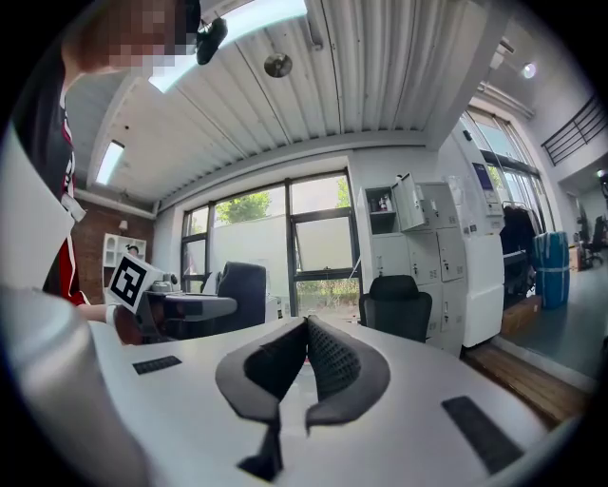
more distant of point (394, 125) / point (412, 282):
point (394, 125)
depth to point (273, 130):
1.6 m
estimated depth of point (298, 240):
2.1 m
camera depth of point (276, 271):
2.1 m
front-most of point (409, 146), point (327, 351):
point (327, 351)
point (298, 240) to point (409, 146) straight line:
2.2 m
